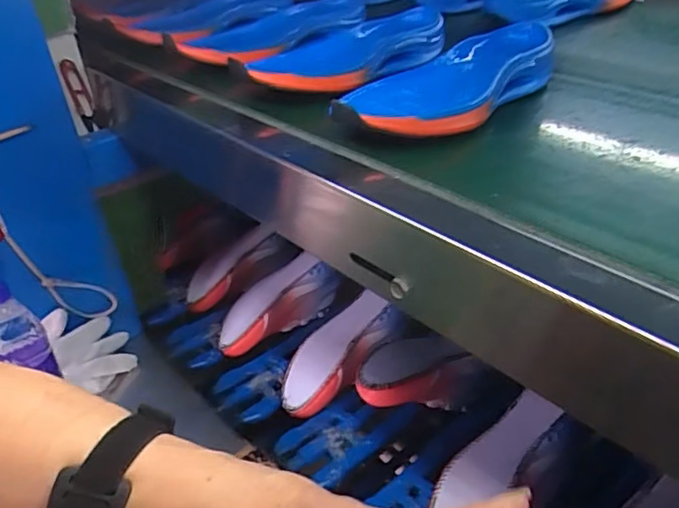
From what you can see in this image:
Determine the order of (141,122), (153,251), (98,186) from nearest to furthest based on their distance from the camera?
(141,122) → (98,186) → (153,251)

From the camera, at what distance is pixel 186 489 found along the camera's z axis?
0.279m

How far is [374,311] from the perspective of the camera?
2.642 ft

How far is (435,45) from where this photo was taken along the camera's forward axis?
2.158ft

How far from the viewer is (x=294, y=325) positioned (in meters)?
0.896

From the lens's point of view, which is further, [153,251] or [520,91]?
[153,251]

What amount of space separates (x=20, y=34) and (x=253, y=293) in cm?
45.8

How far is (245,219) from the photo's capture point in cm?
101.5

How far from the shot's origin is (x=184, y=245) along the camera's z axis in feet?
3.536

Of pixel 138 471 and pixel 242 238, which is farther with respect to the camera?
pixel 242 238

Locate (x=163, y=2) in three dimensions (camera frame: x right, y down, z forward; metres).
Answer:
(-0.244, -0.349, 0.809)

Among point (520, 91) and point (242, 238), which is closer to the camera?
point (520, 91)

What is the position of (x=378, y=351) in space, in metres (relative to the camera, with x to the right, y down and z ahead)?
(0.048, 0.119, 0.713)

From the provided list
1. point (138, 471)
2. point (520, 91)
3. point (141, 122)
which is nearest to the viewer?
point (138, 471)

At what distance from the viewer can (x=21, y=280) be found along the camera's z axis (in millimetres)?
721

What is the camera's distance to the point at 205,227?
3.511 feet

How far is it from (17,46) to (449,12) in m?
0.541

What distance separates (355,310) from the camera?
815 millimetres

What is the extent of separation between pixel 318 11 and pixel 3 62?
1.187 ft

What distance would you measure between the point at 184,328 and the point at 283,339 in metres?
0.158

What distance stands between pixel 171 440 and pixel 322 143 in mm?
271

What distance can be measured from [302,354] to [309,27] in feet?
1.415

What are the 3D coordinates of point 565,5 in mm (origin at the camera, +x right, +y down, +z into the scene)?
(291, -320, 751)
